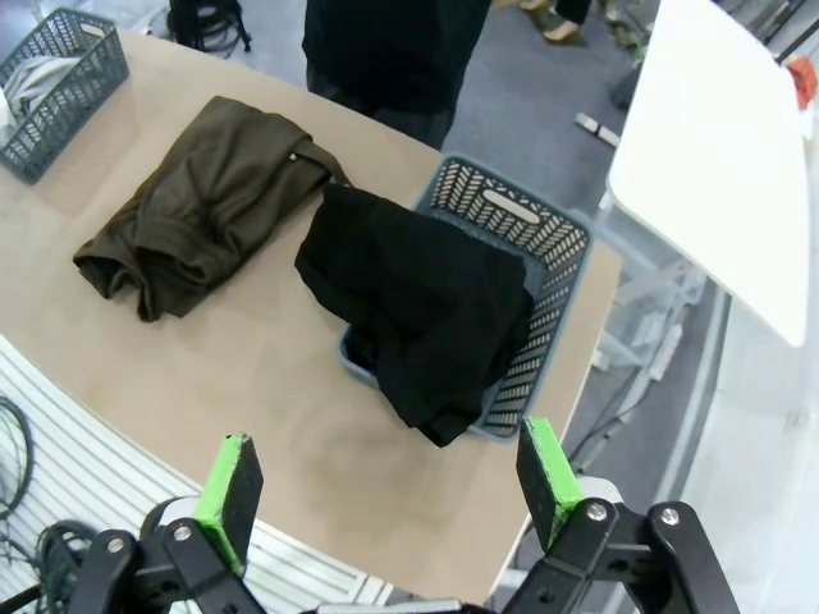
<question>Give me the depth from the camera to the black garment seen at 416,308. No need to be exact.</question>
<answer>443 mm</answer>
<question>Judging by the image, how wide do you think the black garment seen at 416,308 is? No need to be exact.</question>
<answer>179 mm</answer>
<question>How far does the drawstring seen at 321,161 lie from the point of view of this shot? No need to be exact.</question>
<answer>597 mm</answer>
